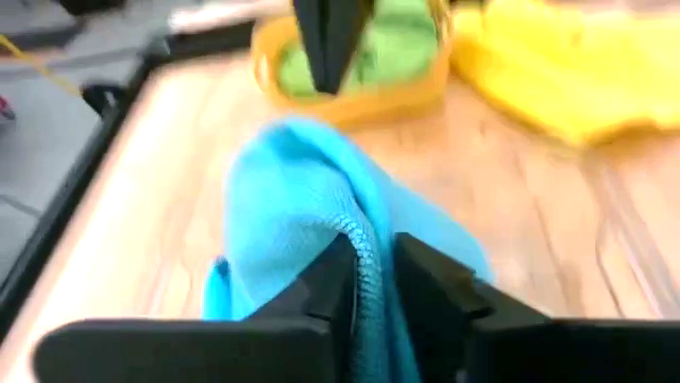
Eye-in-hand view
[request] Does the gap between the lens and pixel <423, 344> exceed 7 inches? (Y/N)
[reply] N
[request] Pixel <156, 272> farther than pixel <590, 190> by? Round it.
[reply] That's about 2 inches.
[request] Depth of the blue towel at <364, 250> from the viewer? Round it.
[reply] Around 4 inches.
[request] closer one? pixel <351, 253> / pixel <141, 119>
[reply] I'd say pixel <351, 253>.
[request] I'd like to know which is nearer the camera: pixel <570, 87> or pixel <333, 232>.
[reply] Pixel <333, 232>, I think.
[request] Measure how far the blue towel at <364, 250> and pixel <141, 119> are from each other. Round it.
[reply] That's roughly 19 inches.
